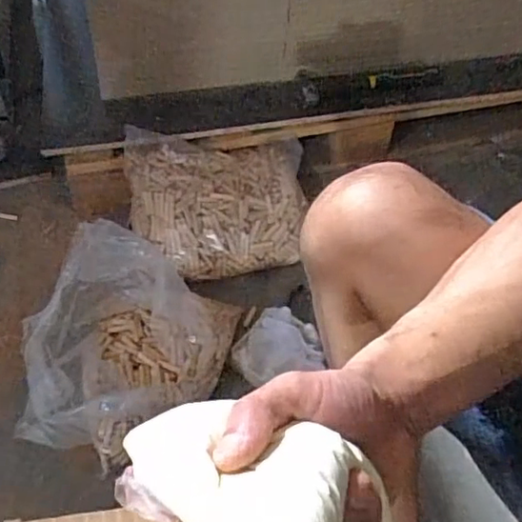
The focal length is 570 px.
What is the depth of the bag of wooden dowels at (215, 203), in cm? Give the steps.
Endpoints: (130, 206), (308, 206)
Actual size ≈ 30.4 cm
Size in pixels = 308 − 130 = 178 px
Depth = focal length × actual size ÷ size in pixels = 570 × 30.4 ÷ 178 = 97.3 cm
